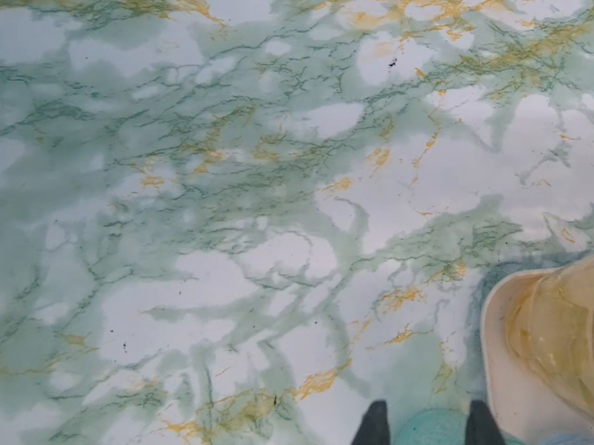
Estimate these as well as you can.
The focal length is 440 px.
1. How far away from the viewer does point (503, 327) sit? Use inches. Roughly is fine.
11 in
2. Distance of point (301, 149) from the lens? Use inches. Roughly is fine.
13 in
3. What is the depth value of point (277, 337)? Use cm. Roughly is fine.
30 cm
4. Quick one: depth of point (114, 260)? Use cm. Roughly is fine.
32 cm
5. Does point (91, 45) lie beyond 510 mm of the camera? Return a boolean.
False
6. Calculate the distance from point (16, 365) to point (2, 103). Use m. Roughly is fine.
0.16 m
